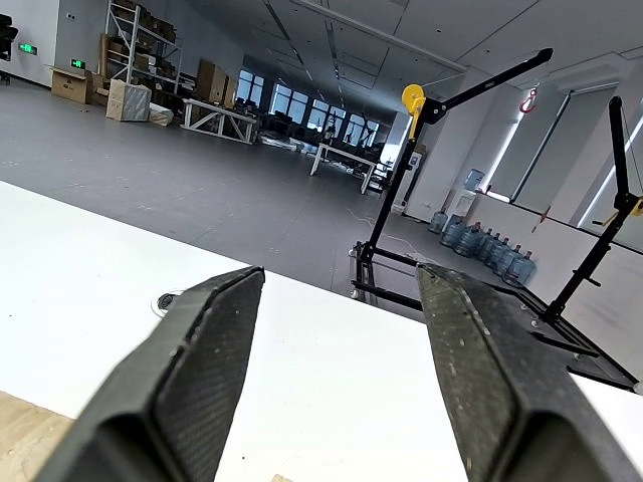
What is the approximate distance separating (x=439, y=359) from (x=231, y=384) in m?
0.054

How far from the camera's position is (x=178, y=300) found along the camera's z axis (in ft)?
0.229

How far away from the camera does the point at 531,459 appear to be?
0.053 meters

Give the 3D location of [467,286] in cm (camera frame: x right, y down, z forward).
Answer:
(3.3, 0.8, 7.6)

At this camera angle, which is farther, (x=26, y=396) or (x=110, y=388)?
(x=26, y=396)

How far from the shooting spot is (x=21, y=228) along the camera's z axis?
0.347m

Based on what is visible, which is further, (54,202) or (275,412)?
(54,202)

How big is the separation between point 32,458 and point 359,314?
33.4cm

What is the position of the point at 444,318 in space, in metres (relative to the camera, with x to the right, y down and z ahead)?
(0.029, 0.016, 0.079)

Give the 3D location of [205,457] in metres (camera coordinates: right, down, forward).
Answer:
(-0.027, 0.042, 0.063)

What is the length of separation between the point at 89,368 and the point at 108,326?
0.048 meters

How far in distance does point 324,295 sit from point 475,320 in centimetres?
37.7

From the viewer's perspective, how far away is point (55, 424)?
0.528 ft

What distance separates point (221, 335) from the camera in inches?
2.77

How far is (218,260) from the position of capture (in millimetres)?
430

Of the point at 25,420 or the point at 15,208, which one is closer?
the point at 25,420

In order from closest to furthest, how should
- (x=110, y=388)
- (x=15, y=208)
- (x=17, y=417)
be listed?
(x=110, y=388) < (x=17, y=417) < (x=15, y=208)

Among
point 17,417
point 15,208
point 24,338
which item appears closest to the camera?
point 17,417

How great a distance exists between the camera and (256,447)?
214mm

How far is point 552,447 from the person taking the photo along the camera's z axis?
0.050 meters

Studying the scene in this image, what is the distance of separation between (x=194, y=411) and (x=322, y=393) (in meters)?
0.238

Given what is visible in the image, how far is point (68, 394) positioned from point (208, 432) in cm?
21.4

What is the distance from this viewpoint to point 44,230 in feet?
1.182
